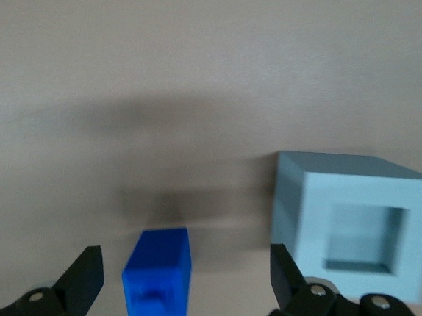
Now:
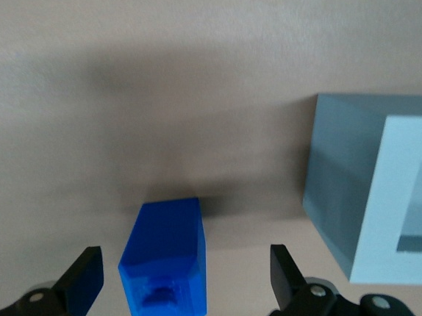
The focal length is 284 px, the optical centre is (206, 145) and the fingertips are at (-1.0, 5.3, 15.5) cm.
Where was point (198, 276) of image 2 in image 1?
[181, 285]
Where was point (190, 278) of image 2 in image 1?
[174, 285]
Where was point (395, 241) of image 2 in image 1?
[324, 263]
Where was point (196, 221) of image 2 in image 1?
[184, 244]
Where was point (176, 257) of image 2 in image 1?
[165, 269]
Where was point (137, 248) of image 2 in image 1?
[136, 262]
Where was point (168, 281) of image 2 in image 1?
[158, 286]
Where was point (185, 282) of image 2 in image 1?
[171, 288]
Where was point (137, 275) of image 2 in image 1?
[135, 280]
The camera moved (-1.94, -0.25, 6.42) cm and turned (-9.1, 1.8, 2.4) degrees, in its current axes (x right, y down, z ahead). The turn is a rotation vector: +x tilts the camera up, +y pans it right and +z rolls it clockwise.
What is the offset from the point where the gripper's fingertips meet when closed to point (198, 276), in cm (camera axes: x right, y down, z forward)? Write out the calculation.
Match in image 1: (181, 285)
Lens distortion: small
With the camera's turn undone = (181, 285) rotated by (9.1, -1.8, -2.4) degrees = (178, 234)
Parallax in y = 234 - 276 = -42 px
Pixels from centre = 234 - 145 = 89 px
Depth = (focal length * move down - pixels from centre * move ahead) / parallax = (284 * (-0.25) - 89 * 6.42) / (-42) = (-71 - 571.38) / (-42) = -642.38 / (-42) = 15.3 cm
Right of the camera = (x - centre x) * depth / focal length = (198 - 206) * 15.3 / 284 = -0.4 cm
Down from the camera = (y - centre y) * depth / focal length = (276 - 145) * 15.3 / 284 = 7.1 cm
From the fingertips = (right, down, depth) - fingertips = (-0.4, 7.1, 15.3) - (-1.0, 5.3, 15.5) = (0.6, 1.8, -0.2) cm
Is that point where the fingertips would close? maybe
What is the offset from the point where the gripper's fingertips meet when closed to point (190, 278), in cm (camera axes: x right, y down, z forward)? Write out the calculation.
Match in image 1: (174, 285)
Lens distortion: small
With the camera's turn undone = (174, 285) rotated by (9.1, -1.8, -2.4) degrees = (172, 234)
Parallax in y = 234 - 278 = -44 px
Pixels from centre = 234 - 145 = 89 px
Depth = (focal length * move down - pixels from centre * move ahead) / parallax = (284 * (-0.25) - 89 * 6.42) / (-44) = (-71 - 571.38) / (-44) = -642.38 / (-44) = 14.6 cm
Right of the camera = (x - centre x) * depth / focal length = (190 - 206) * 14.6 / 284 = -0.8 cm
Down from the camera = (y - centre y) * depth / focal length = (278 - 145) * 14.6 / 284 = 6.8 cm
From the fingertips = (right, down, depth) - fingertips = (-0.8, 6.8, 14.6) - (-1.0, 5.3, 15.5) = (0.2, 1.5, -0.9) cm
Is that point where the fingertips would close? maybe
